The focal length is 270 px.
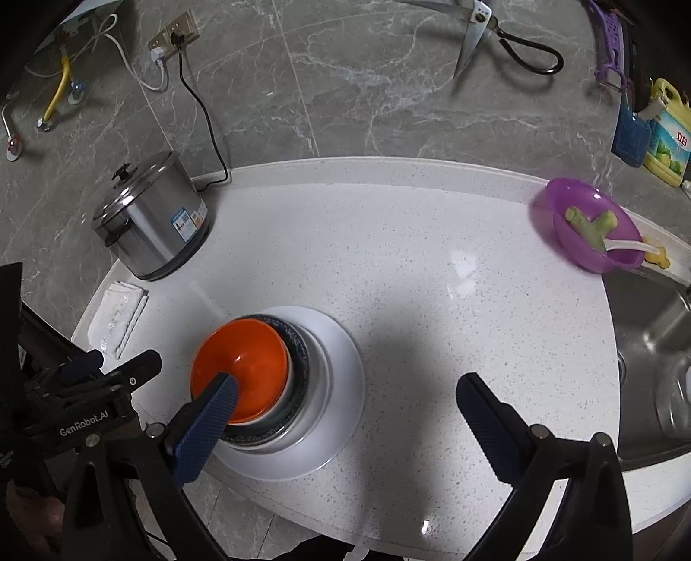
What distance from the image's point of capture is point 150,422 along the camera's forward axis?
283mm

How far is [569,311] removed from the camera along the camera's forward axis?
0.879 ft

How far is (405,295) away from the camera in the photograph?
1.098 ft

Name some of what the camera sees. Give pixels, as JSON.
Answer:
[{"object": "yellow bottle", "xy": [667, 138]}]

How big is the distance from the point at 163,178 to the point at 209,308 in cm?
25.5

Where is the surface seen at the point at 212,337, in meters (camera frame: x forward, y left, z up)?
(0.245, 0.139, -0.041)

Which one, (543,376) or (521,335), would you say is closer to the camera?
(543,376)

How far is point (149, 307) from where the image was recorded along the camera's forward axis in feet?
1.38

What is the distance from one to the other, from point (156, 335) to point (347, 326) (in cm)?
33.9

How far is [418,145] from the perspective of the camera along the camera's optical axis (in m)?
0.40

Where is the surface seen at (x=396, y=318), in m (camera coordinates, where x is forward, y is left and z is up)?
(0.318, -0.059, -0.026)

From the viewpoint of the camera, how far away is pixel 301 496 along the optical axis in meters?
0.22

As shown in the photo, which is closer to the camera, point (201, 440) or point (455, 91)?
point (201, 440)

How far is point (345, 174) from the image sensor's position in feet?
1.60

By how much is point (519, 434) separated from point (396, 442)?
0.666 ft

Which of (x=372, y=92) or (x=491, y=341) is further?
(x=372, y=92)

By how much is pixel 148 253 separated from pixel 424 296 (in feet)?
1.59

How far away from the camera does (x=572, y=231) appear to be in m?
0.25
